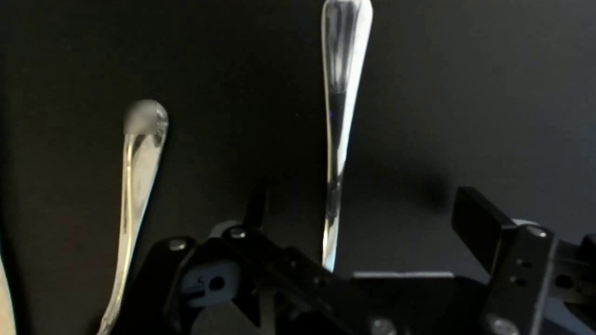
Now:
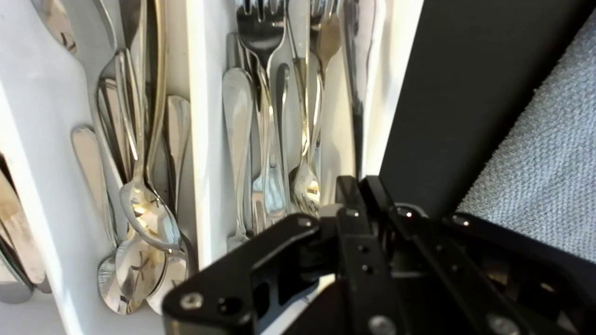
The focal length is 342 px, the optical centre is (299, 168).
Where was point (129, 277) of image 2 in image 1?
out of view
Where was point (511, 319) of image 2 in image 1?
on the gripper
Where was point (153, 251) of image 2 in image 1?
out of view
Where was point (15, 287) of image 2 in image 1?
out of view
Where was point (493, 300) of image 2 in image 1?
on the gripper
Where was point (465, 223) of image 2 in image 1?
on the gripper
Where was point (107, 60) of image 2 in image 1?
out of view
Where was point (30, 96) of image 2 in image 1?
out of view
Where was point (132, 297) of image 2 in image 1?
out of view
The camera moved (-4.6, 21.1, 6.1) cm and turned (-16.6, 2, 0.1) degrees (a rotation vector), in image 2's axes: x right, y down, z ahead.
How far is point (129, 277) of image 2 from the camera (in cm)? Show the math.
Match in image 1: out of view, so can't triangulate
Depth by eye ≈ 24.0 cm
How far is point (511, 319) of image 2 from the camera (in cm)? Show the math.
Match in image 1: it moves with the camera, so can't triangulate
Depth by eye ≈ 7.0 cm
